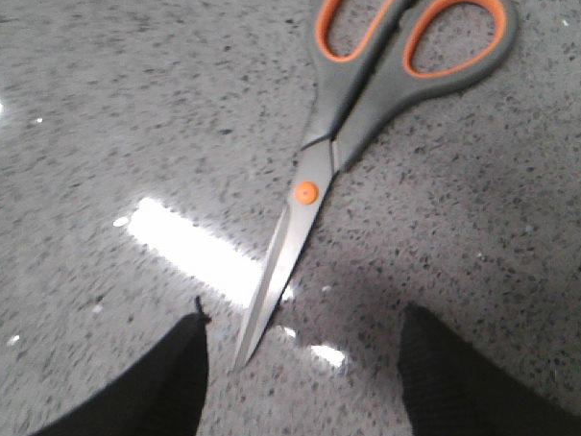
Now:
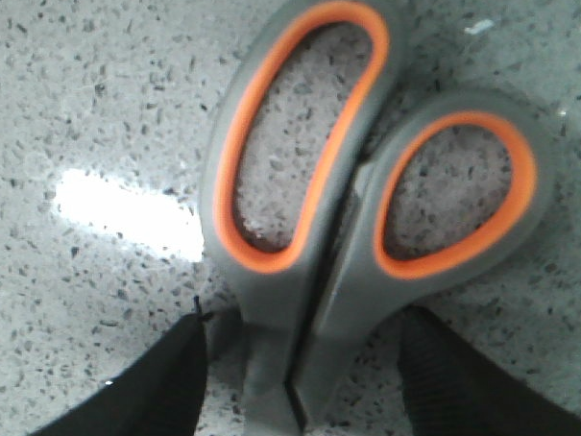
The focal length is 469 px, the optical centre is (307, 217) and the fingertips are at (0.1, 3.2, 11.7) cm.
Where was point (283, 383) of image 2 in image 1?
[329, 135]
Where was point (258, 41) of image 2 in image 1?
out of view
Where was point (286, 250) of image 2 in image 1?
[349, 54]
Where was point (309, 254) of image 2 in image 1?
[363, 58]
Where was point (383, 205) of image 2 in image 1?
[413, 34]
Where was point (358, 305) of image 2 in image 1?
[387, 90]
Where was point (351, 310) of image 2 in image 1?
[382, 93]
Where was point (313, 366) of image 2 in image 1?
[349, 127]
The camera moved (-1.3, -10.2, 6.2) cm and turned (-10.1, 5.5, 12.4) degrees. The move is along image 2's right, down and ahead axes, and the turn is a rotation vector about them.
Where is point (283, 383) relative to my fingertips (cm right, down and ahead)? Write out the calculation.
Same point in image 1: (329, 135)
Lens distortion: small
Without the rotation = (329, 135) rotated by (10.1, -5.5, -12.4) degrees = (256, 48)
Shift in y = 48 - 383 = -335 px
Pixels from centre = 48 - 217 = -169 px
Depth = (focal length * move down - pixels from centre * move ahead) / shift = (469 * (-10.2) - (-169) * 6.2) / (-335) = (-4783.8 - (-1047.8)) / (-335) = -3736 / (-335) = 11.2 cm
Right of the camera = (x - centre x) * depth / focal length = (283 - 307) * 11.2 / 469 = -0.6 cm
Down from the camera = (y - centre y) * depth / focal length = (383 - 217) * 11.2 / 469 = 4.0 cm
Offset = (right, down, depth) - fingertips = (-0.6, 4.0, 11.2) - (0.1, 3.2, 11.7) = (-0.7, 0.8, -0.5) cm
Between the fingers? yes
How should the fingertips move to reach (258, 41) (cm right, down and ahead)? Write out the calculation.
Same point in image 1: out of view, so can't triangulate
Estimated depth ≈ 10.2 cm
Right of the camera = (x - centre x) * depth / focal length = (258 - 307) * 10.2 / 469 = -1.1 cm
Down from the camera = (y - centre y) * depth / focal length = (41 - 217) * 10.2 / 469 = -3.8 cm
Offset = (right, down, depth) - fingertips = (-1.1, -3.8, 10.2) - (0.1, 3.2, 11.7) = (-1.2, -7.0, -1.5) cm
Between the fingers? no
